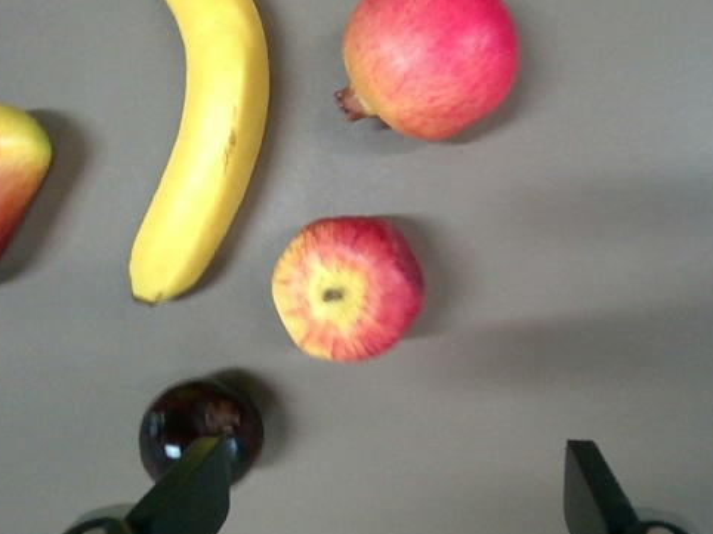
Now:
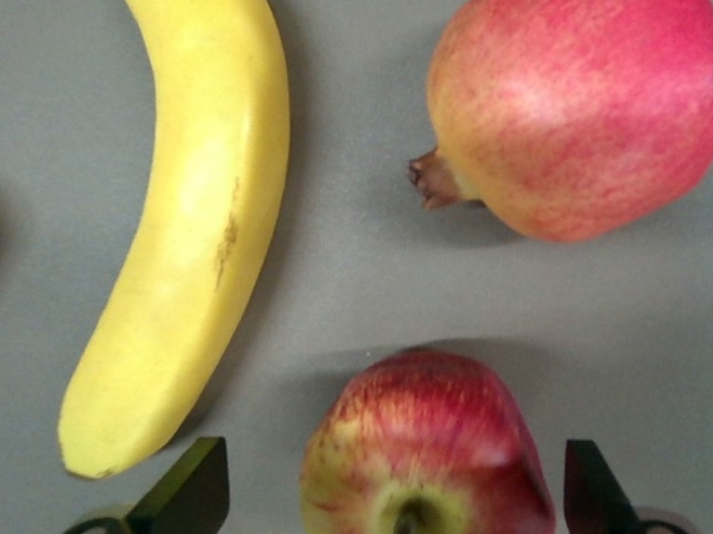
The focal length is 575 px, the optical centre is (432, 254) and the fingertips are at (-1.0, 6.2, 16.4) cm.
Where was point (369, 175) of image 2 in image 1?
[320, 110]
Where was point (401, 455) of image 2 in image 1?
[326, 252]
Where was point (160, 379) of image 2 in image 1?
[191, 231]
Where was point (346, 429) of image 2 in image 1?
[296, 240]
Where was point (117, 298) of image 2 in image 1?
[165, 180]
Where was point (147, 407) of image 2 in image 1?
[183, 249]
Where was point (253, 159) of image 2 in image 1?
[245, 94]
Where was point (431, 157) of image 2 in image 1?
[347, 89]
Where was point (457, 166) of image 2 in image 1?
[359, 92]
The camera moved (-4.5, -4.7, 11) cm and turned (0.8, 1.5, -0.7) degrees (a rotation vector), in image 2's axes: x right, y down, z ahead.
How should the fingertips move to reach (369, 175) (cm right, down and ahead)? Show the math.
Match in image 1: (320, 110)
Lens distortion: small
With the camera's turn undone = (320, 110) rotated by (-0.8, -1.5, 0.7) degrees = (306, 116)
Disparity in x = 306 - 369 = -63 px
Pixels from centre = 306 - 432 = -126 px
Depth = (focal length * move right - pixels from centre * move ahead) / disparity = (575 * (-4.5) - (-126) * 11) / (-63) = (-2587.5 - (-1386)) / (-63) = -1201.5 / (-63) = 19.1 cm
Right of the camera = (x - centre x) * depth / focal length = (369 - 432) * 19.1 / 575 = -2.1 cm
Down from the camera = (y - centre y) * depth / focal length = (175 - 254) * 19.1 / 575 = -2.6 cm
From the fingertips = (right, down, depth) - fingertips = (-2.1, -2.6, 19.1) - (-1.0, 6.2, 16.4) = (-1.1, -8.8, 2.7) cm
Would closing now pinch that exact spot? no
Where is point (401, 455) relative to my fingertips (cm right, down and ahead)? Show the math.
Match in image 1: (326, 252)
Lens distortion: small
With the camera's turn undone = (326, 252) rotated by (-0.8, -1.5, 0.7) degrees = (310, 259)
Disparity in y = 259 - 455 = -196 px
Pixels from centre = 259 - 254 = 5 px
Depth = (focal length * move down - pixels from centre * move ahead) / disparity = (575 * (-4.7) - 5 * 11) / (-196) = (-2702.5 - 55) / (-196) = -2757.5 / (-196) = 14.1 cm
Right of the camera = (x - centre x) * depth / focal length = (401 - 432) * 14.1 / 575 = -0.8 cm
Down from the camera = (y - centre y) * depth / focal length = (455 - 254) * 14.1 / 575 = 4.9 cm
From the fingertips = (right, down, depth) - fingertips = (-0.8, 4.9, 14.1) - (-1.0, 6.2, 16.4) = (0.2, -1.3, -2.3) cm
Would closing now pinch that exact spot? maybe
